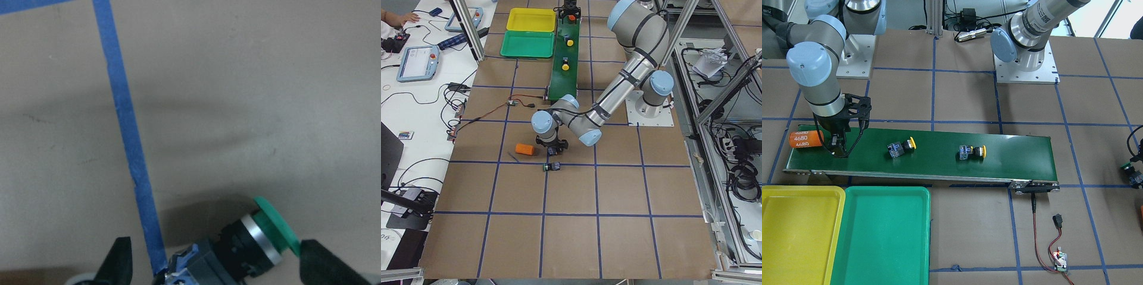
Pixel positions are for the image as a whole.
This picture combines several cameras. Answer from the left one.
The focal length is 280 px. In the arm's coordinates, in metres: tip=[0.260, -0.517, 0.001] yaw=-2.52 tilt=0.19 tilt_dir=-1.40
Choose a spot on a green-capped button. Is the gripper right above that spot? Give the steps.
Green-capped button: pixel (255, 243)
Going straight down, the gripper lands at: (213, 242)
Error right in the picture ≈ 0.021 m
Error up in the picture ≈ 0.003 m
Picture right, in the arm's axes = (cos(yaw), sin(yaw)) = (cos(-2.52), sin(-2.52)) = (-0.813, -0.582)
Picture up, in the arm's axes = (-sin(yaw), cos(yaw)) = (0.582, -0.813)
Move = error right × picture right + error up × picture up = 0.021 × (-0.813, -0.582) + 0.003 × (0.582, -0.813) = (-0.015, -0.015) m
Goal = tip + move = (0.260, -0.517) + (-0.015, -0.015) = (0.245, -0.532) m
Length of the move = √((-0.015)² + (-0.015)²) = 0.021 m
Lined up (within 0.02 m)? 0.021 ≥ 0.02, so no
